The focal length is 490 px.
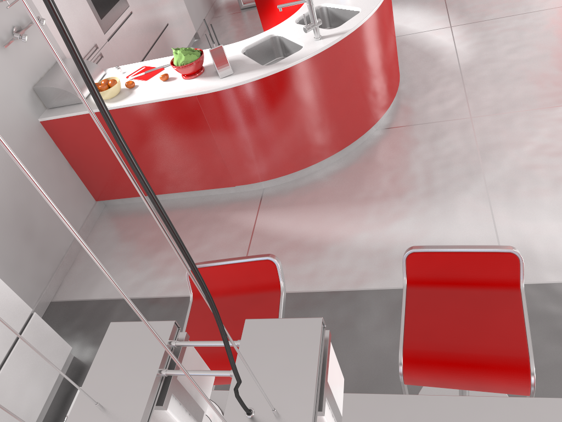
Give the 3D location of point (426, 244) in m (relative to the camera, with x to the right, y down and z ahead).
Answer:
(0.85, 0.19, 2.83)

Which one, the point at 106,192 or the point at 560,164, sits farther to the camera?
the point at 106,192

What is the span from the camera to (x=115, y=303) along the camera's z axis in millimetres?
3151

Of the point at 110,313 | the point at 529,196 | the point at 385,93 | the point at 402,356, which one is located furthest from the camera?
the point at 385,93

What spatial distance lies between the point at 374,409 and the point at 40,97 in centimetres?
315

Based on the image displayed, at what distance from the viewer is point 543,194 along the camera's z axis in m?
2.87

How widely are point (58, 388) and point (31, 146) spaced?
62.8 inches

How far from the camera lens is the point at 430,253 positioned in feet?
5.66

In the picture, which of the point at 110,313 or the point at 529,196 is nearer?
the point at 529,196

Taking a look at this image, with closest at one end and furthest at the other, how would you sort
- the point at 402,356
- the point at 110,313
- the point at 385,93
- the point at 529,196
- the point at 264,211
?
1. the point at 402,356
2. the point at 529,196
3. the point at 110,313
4. the point at 264,211
5. the point at 385,93

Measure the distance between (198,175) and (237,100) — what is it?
2.38 feet

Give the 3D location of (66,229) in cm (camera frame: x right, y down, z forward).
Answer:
(-156, 13, 355)

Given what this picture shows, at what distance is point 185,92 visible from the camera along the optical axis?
10.1 ft

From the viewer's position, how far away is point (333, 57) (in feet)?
10.1

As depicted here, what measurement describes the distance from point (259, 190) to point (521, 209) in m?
1.73

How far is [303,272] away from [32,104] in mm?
2181

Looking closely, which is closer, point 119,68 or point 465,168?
point 465,168

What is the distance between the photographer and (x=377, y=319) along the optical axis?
2560 mm

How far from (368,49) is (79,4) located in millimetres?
2360

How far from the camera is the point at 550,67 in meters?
3.74

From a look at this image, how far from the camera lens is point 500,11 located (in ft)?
14.9

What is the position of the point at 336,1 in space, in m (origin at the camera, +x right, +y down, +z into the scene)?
(0.40, -1.49, 3.47)

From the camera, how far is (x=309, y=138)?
11.0 feet
